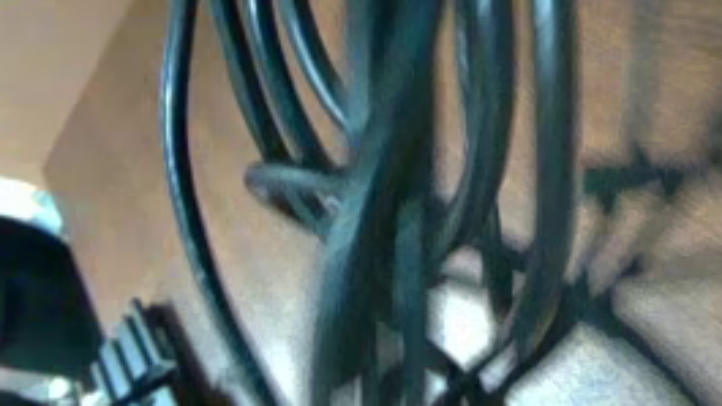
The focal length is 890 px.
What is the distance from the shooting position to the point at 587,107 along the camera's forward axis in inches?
15.86

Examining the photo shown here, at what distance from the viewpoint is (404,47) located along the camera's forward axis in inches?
5.12

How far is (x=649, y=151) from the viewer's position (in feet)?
1.201

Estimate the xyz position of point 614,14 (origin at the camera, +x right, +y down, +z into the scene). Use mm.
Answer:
(121, -90, 408)

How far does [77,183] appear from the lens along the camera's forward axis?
86.4 cm

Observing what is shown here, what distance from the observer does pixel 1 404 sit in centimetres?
43.8

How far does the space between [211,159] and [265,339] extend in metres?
0.183

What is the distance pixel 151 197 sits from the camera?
732 millimetres

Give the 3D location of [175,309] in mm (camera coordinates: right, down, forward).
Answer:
(-123, 73, 642)

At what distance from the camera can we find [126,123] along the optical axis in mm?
818

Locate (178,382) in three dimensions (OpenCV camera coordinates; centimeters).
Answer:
(-10.9, 11.2, 58.0)

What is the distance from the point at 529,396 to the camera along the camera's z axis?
0.374 metres

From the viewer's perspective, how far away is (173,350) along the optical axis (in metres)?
0.611
